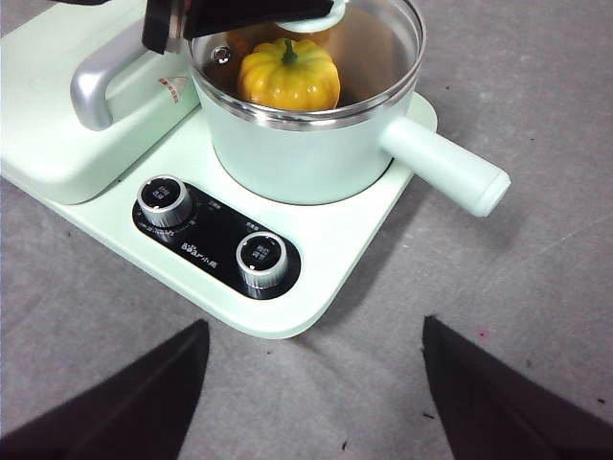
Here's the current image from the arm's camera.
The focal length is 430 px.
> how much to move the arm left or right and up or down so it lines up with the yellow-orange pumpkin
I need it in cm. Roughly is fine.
left 2, up 6
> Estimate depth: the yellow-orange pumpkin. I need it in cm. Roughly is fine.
32
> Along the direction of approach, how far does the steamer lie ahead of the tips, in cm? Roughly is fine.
16
